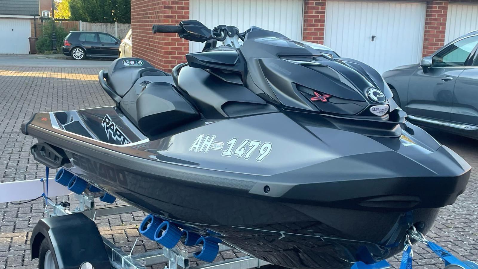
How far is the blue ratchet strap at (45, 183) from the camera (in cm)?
364.3
